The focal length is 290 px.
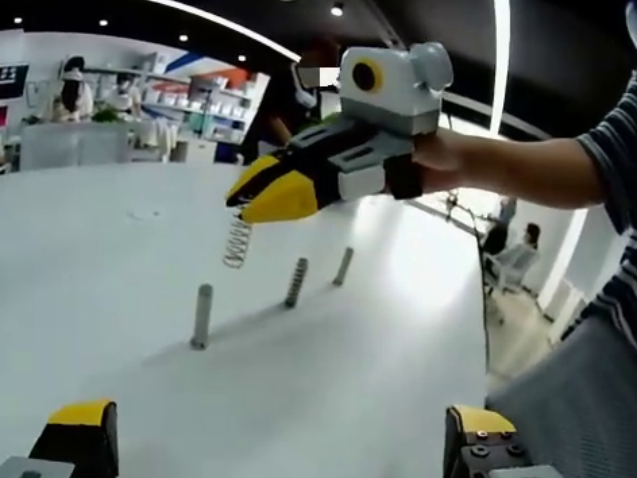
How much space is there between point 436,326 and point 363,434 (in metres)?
0.252

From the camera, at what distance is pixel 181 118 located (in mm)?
4477

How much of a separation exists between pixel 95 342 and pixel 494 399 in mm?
413

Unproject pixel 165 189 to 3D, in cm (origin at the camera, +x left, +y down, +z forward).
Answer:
(38.2, -13.6, 64.5)

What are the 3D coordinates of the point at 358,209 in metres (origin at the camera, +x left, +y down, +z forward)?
(-0.151, -0.111, 1.079)

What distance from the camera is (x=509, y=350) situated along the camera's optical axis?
7.445ft

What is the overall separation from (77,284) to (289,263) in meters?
0.300

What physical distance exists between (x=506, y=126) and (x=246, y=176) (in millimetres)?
5808

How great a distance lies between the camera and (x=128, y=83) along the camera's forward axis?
12.013 feet

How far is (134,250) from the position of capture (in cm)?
32.9

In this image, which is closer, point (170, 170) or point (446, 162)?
point (446, 162)

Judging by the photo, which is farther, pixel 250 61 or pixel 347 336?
pixel 250 61

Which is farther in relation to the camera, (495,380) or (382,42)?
(382,42)

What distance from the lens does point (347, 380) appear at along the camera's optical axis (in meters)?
0.235

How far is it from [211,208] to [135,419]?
0.513 meters

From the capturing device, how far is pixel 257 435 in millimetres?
155

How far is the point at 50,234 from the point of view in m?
0.288

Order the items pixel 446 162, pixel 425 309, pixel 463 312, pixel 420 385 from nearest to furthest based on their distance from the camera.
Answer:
1. pixel 446 162
2. pixel 420 385
3. pixel 425 309
4. pixel 463 312

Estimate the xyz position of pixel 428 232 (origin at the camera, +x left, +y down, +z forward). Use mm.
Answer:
(-466, -35, 1150)

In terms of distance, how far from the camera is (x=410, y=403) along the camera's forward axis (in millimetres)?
225

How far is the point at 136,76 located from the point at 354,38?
12.498ft

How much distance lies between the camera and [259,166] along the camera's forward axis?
0.200 meters

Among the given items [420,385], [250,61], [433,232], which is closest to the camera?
[420,385]
